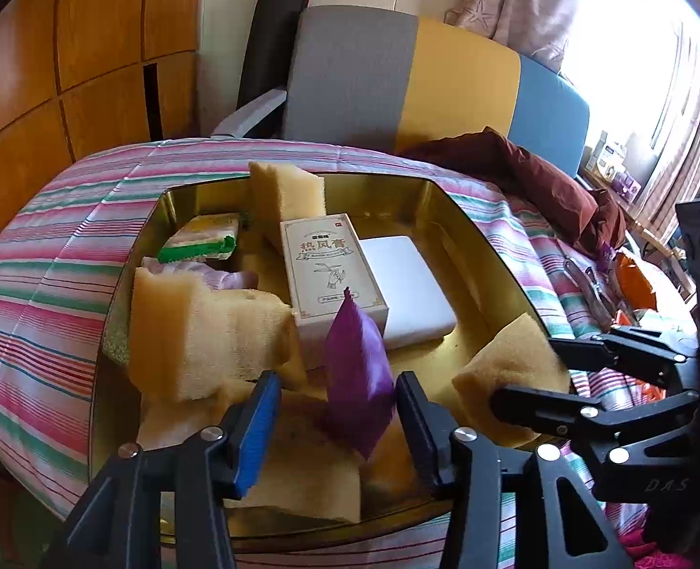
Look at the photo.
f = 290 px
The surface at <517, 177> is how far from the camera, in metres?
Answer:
Close to 0.43 metres.
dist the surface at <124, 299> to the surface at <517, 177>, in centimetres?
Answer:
About 56 centimetres apart.
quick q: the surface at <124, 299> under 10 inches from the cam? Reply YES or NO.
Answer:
YES
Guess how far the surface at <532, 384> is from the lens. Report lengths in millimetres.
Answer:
Looks like 119 millimetres.
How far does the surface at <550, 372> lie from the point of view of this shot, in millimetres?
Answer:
127 millimetres from the camera.
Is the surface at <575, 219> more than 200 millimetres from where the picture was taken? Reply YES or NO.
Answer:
YES
